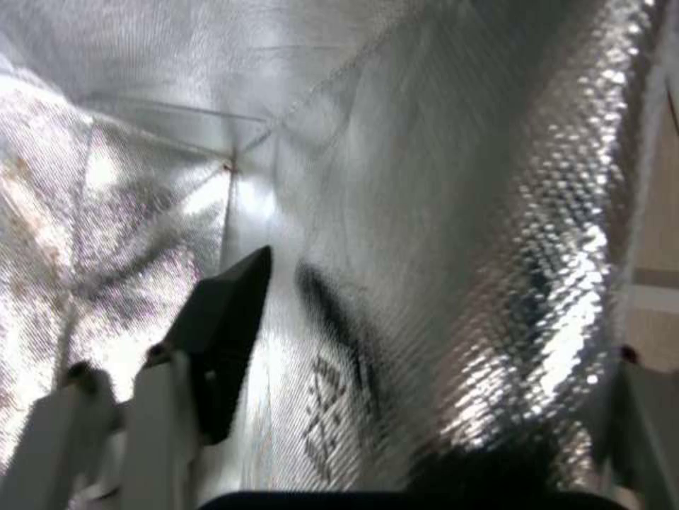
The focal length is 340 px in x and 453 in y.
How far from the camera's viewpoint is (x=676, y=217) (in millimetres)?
722

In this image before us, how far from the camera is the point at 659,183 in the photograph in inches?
26.67
